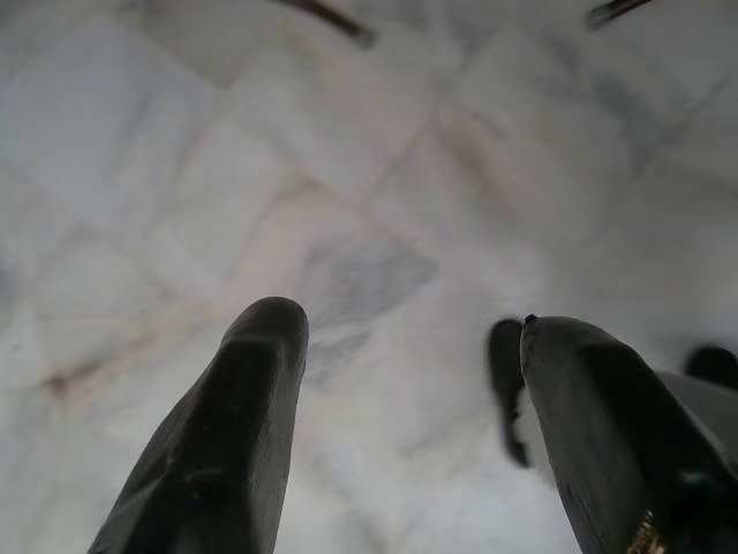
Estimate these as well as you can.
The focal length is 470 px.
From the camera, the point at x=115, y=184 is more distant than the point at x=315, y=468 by 171 millimeters.
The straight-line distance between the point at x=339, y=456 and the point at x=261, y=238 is 337 millimeters.
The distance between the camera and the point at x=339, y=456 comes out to 654 millimeters.
